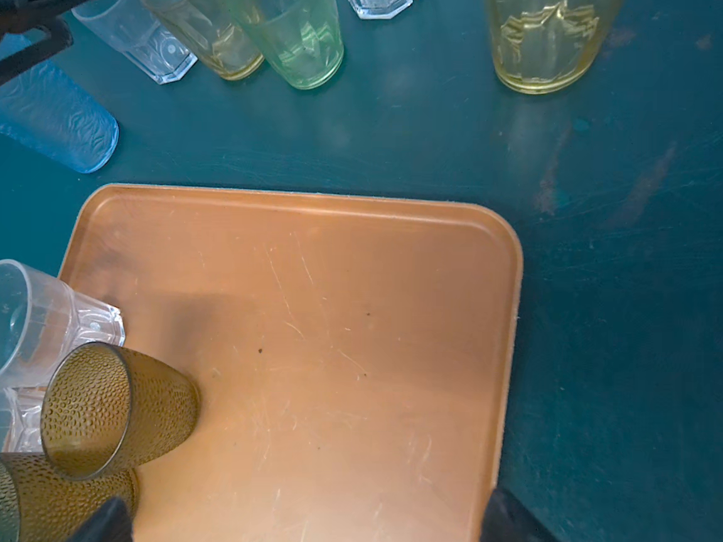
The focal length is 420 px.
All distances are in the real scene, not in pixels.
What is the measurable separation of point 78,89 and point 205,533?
0.368 metres

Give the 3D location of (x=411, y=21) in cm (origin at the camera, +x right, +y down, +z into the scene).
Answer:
(3.6, -18.0, 34.0)

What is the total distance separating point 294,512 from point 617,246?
23.6 cm

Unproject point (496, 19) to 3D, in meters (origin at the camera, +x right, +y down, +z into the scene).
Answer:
(0.074, -0.134, 0.259)

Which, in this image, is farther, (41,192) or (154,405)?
(41,192)

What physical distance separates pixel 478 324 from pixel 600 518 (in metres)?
0.103

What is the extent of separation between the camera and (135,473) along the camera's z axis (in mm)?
292

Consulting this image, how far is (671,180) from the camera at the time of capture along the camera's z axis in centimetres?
26.2

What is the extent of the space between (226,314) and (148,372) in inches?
3.07

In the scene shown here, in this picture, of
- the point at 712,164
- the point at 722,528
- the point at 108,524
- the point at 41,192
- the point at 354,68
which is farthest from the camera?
the point at 41,192

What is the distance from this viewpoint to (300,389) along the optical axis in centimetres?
27.7

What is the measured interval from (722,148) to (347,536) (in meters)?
0.285

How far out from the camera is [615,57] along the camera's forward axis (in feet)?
0.951

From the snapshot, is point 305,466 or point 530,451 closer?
point 530,451

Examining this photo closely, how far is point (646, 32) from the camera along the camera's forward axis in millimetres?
289

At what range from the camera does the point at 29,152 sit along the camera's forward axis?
0.440 metres

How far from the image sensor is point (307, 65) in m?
0.328

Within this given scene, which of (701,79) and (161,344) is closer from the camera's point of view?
(701,79)

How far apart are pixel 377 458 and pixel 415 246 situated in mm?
125

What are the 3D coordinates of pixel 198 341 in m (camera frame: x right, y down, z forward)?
(-0.126, 0.050, 0.308)

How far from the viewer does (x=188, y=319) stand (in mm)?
316

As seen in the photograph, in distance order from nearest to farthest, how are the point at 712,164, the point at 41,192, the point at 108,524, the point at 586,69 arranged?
the point at 108,524
the point at 712,164
the point at 586,69
the point at 41,192

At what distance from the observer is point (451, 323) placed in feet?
0.873
